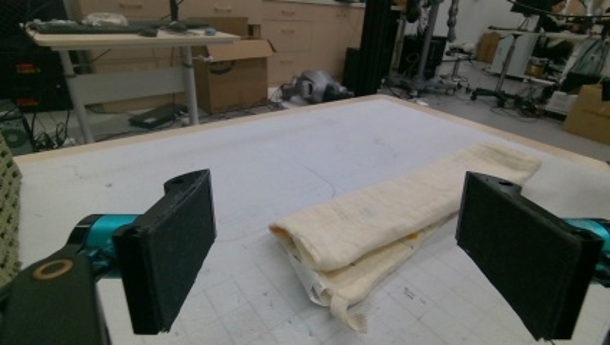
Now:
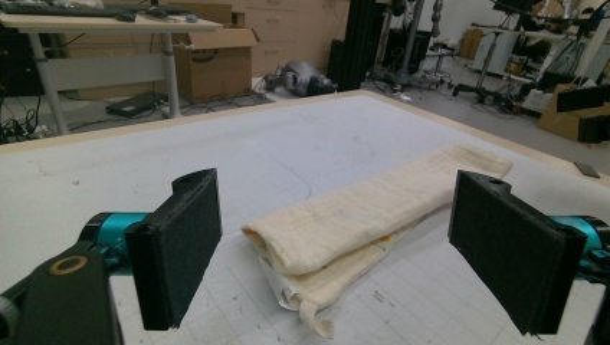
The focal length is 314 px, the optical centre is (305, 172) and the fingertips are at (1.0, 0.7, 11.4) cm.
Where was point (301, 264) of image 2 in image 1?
[331, 260]
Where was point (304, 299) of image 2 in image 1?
[334, 295]
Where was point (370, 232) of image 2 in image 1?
[398, 229]
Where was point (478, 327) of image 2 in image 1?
[515, 324]
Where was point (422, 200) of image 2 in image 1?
[449, 198]
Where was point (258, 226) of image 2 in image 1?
[286, 223]
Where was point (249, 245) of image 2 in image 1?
[277, 242]
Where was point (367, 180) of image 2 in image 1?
[391, 179]
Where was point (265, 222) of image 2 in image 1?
[293, 220]
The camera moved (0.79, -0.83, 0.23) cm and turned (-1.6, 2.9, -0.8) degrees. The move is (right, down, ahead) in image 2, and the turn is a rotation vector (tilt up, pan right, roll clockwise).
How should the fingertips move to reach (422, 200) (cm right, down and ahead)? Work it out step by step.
Same point in image 1: (449, 198)
Lens distortion: small
Corrected for the turn = (449, 198) rotated by (1.6, -2.9, 0.8) degrees = (430, 191)
Parallax in y = 191 - 200 = -9 px, too small to triangulate
Depth ~ 27.7 cm
Right of the camera = (x - centre x) * depth / focal length = (422 - 305) * 27.7 / 314 = 10.3 cm
Down from the camera = (y - centre y) * depth / focal length = (200 - 172) * 27.7 / 314 = 2.5 cm
From the fingertips = (right, down, depth) - fingertips = (10.3, 2.5, 27.7) - (1.0, 0.7, 11.4) = (9.3, 1.8, 16.3) cm
Between the fingers? no
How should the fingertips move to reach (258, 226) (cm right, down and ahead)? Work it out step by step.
Same point in image 1: (286, 223)
Lens distortion: small
Corrected for the turn = (286, 223) rotated by (1.6, -2.9, 0.8) degrees = (269, 214)
Parallax in y = 214 - 226 = -12 px
Pixels from centre = 214 - 172 = 42 px
Depth = (focal length * move down - pixels from centre * move ahead) / parallax = (314 * (-0.83) - 42 * 0.23) / (-12) = (-260.62 - 9.66) / (-12) = -270.28 / (-12) = 22.5 cm
Right of the camera = (x - centre x) * depth / focal length = (258 - 305) * 22.5 / 314 = -3.4 cm
Down from the camera = (y - centre y) * depth / focal length = (226 - 172) * 22.5 / 314 = 3.9 cm
From the fingertips = (right, down, depth) - fingertips = (-3.4, 3.9, 22.5) - (1.0, 0.7, 11.4) = (-4.4, 3.2, 11.1) cm
Between the fingers? no
